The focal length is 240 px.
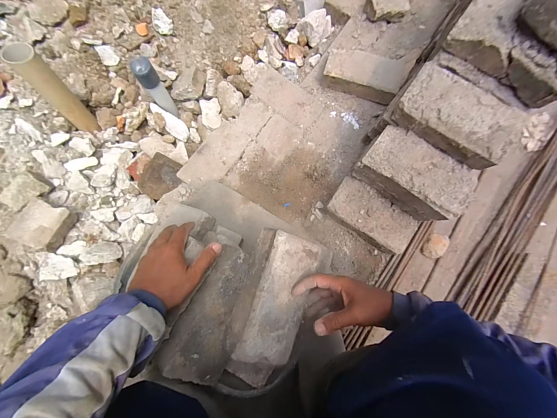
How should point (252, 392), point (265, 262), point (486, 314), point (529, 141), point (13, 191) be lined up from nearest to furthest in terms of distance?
point (265, 262)
point (252, 392)
point (486, 314)
point (13, 191)
point (529, 141)

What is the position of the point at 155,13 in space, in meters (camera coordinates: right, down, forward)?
(-0.410, -0.655, 0.808)

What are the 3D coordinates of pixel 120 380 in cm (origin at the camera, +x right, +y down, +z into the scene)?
(-16.4, 17.8, 25.1)

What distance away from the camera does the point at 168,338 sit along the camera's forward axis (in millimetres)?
374

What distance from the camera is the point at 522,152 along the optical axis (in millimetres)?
723

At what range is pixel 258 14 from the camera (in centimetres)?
81.5

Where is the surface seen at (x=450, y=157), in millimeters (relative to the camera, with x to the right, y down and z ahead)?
(340, -102, 476)

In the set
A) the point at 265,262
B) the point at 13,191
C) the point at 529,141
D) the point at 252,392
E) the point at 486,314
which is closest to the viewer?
the point at 265,262

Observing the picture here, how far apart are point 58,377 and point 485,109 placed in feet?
2.268

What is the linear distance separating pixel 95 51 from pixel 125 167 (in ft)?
1.405

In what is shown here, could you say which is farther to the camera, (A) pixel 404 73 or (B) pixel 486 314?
(A) pixel 404 73

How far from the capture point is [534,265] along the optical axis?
1.890 ft

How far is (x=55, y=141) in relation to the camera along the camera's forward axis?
2.309 feet

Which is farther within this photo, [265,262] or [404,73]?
[404,73]

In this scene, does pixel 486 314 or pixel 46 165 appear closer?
pixel 486 314

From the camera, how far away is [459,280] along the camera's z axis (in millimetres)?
630

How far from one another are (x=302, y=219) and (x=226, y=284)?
296 mm

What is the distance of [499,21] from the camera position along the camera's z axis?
401mm

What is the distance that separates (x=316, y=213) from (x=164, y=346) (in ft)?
1.425

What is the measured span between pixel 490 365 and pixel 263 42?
934 mm

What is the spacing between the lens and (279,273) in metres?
0.392

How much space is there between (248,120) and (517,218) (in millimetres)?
790

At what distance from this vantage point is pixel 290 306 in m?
0.406
